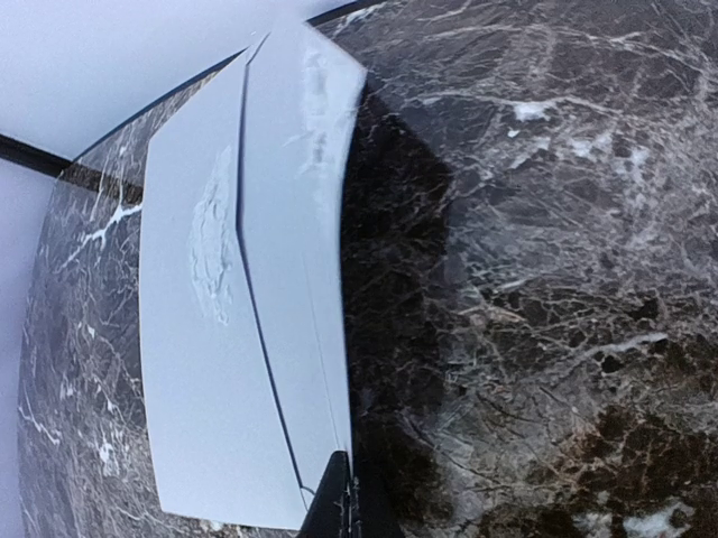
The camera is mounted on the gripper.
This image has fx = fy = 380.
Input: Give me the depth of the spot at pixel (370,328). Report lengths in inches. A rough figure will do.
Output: Approximately 4 in.
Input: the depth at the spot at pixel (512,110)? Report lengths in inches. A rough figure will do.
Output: Approximately 4 in.
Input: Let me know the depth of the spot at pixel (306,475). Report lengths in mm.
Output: Approximately 105 mm.
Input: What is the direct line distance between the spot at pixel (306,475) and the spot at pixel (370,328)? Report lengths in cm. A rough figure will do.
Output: Approximately 5 cm.
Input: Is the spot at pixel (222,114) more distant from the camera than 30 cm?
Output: Nope.
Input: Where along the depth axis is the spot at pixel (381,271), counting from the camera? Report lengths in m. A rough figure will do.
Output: Approximately 0.11 m.
